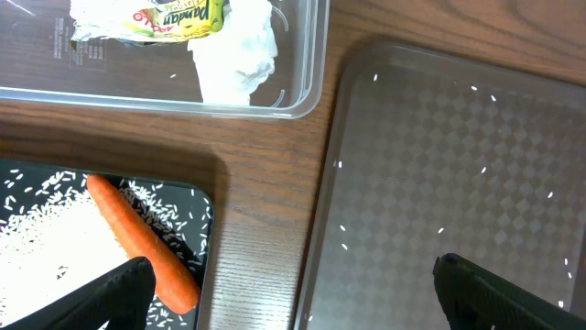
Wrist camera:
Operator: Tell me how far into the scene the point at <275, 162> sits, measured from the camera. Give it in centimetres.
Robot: 27.8 centimetres.
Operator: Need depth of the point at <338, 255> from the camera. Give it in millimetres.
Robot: 282 millimetres.
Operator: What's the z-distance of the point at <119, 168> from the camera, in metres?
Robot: 0.264 metres.
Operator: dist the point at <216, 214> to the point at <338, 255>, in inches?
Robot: 4.7 inches.
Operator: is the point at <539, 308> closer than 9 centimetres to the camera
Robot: Yes.
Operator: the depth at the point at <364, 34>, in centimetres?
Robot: 28.2 centimetres.
